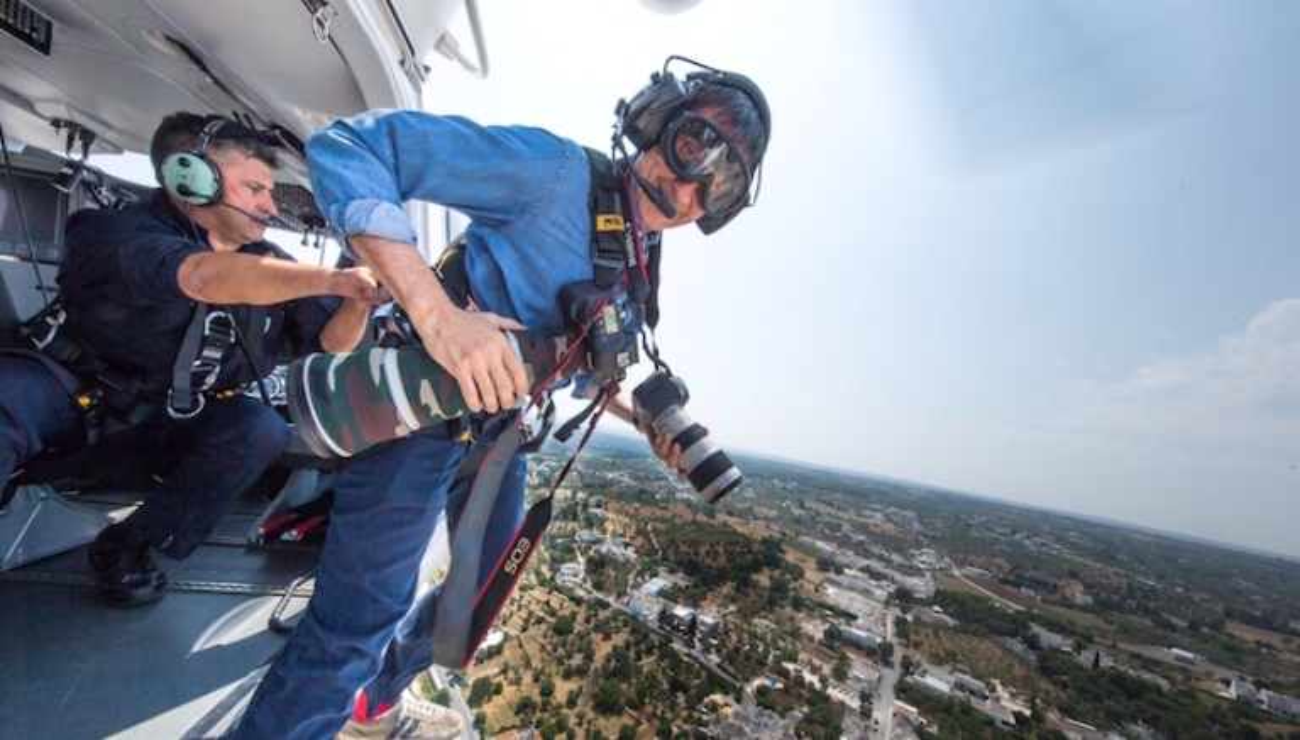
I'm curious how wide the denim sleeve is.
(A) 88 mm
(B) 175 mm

(B) 175 mm

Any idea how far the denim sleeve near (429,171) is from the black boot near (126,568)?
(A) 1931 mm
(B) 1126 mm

(B) 1126 mm

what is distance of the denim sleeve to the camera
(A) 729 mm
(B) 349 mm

(A) 729 mm

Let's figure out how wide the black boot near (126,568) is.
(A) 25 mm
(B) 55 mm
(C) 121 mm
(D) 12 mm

(C) 121 mm

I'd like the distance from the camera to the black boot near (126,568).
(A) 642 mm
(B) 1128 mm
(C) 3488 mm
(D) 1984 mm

(B) 1128 mm

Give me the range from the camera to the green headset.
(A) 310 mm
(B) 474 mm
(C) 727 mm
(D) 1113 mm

(D) 1113 mm

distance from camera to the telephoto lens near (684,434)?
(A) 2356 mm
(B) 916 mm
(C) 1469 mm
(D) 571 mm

(B) 916 mm

